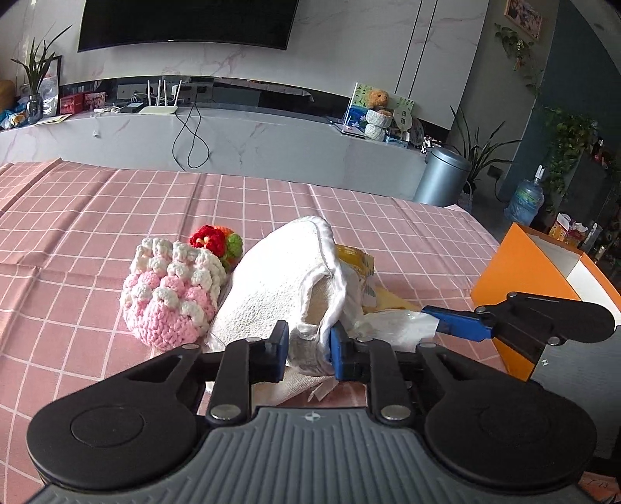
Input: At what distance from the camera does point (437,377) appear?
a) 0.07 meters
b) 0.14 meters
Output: a
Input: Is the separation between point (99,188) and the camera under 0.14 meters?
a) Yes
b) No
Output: b
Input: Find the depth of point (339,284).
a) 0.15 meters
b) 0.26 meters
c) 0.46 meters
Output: a
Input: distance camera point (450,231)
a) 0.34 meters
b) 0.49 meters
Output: b
